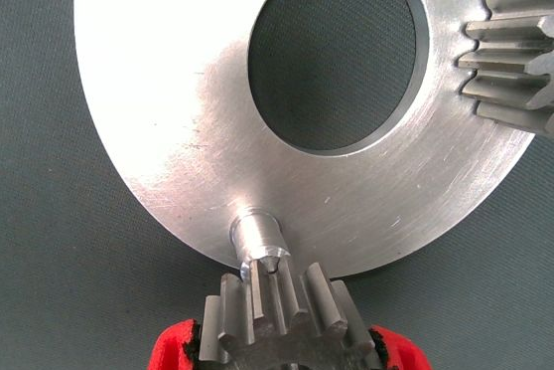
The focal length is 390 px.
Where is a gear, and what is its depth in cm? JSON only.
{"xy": [288, 350], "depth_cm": 7.8}
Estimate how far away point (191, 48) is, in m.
0.096
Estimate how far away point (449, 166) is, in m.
0.117
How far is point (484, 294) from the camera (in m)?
0.152
